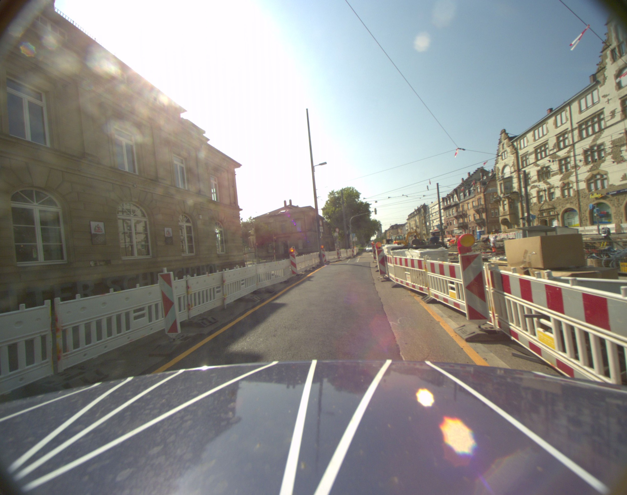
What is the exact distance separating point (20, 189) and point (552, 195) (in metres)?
56.0

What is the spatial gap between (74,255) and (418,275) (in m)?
12.5

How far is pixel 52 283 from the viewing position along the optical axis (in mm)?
7950

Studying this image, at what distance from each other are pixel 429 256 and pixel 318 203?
48.2ft

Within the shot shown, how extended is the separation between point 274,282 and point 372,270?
582cm

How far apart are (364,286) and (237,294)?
4.31m

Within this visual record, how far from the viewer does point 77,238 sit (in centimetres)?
872

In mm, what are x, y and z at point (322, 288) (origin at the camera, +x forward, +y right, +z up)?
(8331, 283, -1471)

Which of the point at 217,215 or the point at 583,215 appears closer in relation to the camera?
the point at 217,215

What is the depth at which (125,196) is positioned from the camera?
10.7m

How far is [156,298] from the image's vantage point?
361cm

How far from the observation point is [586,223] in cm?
2979

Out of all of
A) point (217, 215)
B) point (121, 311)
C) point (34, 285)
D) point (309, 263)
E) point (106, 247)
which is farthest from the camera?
point (217, 215)

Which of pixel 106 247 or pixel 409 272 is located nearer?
pixel 409 272

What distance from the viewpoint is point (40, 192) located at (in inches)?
316

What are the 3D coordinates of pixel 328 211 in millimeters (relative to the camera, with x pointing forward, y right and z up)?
(59504, 3737, 10485)

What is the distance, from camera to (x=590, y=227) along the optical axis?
1158 inches

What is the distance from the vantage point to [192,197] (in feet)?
48.7

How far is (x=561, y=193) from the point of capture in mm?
33251

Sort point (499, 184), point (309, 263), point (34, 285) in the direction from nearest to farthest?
point (34, 285), point (309, 263), point (499, 184)

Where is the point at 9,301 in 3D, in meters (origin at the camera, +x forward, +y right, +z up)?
(6.64, -9.20, -1.55)

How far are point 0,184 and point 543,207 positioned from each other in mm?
56704

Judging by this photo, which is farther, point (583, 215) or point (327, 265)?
point (583, 215)
